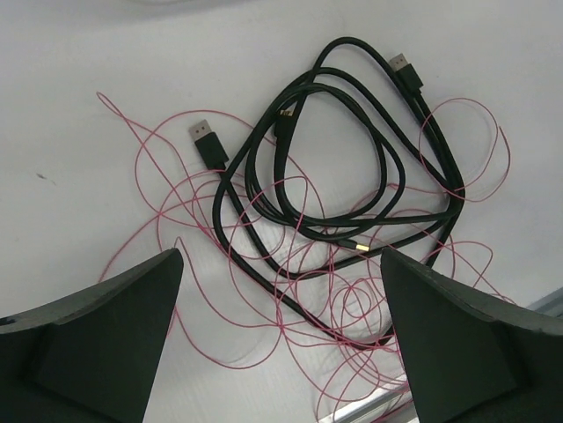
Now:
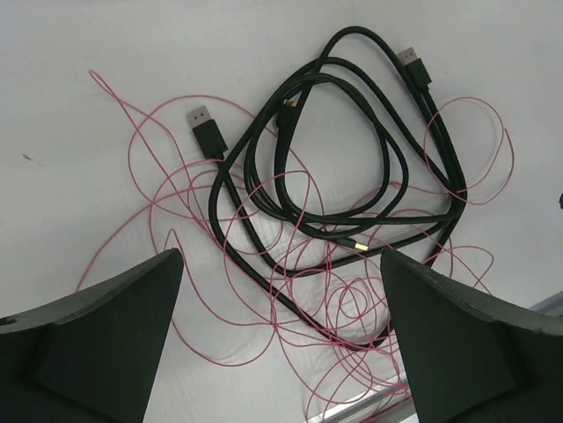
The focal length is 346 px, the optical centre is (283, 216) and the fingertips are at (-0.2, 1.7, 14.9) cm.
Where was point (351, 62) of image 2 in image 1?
[344, 71]
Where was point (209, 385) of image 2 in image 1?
[220, 388]
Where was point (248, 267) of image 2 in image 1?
[253, 271]
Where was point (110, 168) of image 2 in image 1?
[118, 183]
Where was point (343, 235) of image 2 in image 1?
[343, 237]
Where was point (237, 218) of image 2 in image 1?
[240, 224]
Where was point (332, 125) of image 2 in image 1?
[328, 132]
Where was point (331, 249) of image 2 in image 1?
[333, 252]
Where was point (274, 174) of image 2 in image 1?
[274, 180]
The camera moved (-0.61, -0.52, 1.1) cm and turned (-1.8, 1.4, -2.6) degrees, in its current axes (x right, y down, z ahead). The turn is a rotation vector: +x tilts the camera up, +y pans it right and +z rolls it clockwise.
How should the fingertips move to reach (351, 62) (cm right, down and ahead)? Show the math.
In image 1: (344, 71)
Lens distortion: small
With the camera's turn undone = (344, 71) rotated by (1.8, -1.4, 2.6) degrees = (343, 61)
Parallax in x = 343 - 351 = -8 px, too small to triangulate
Estimated depth ≈ 32.1 cm
Right of the camera = (x - centre x) * depth / focal length = (351 - 283) * 32.1 / 346 = 6.3 cm
Down from the camera = (y - centre y) * depth / focal length = (62 - 216) * 32.1 / 346 = -14.3 cm
Offset = (right, down, depth) - fingertips = (6.3, -14.3, 32.1) - (-0.2, 1.7, 14.9) = (6.5, -16.0, 17.2) cm
Between the fingers? no
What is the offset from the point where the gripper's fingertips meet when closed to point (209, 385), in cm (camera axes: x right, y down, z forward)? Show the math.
In image 1: (220, 388)
Lens distortion: small
With the camera's turn undone = (220, 388) rotated by (1.8, -1.4, 2.6) degrees = (205, 372)
Parallax in y = 372 - 385 = -13 px
Pixels from centre = 372 - 216 = 156 px
Depth = (focal length * move down - pixels from centre * move ahead) / parallax = (346 * (-0.52) - 156 * 1.1) / (-13) = (-179.92 - 171.6) / (-13) = -351.52 / (-13) = 27.0 cm
Right of the camera = (x - centre x) * depth / focal length = (209 - 283) * 27.0 / 346 = -5.8 cm
Down from the camera = (y - centre y) * depth / focal length = (385 - 216) * 27.0 / 346 = 13.2 cm
Offset = (right, down, depth) - fingertips = (-5.8, 13.2, 27.0) - (-0.2, 1.7, 14.9) = (-5.6, 11.5, 12.1) cm
Between the fingers? no
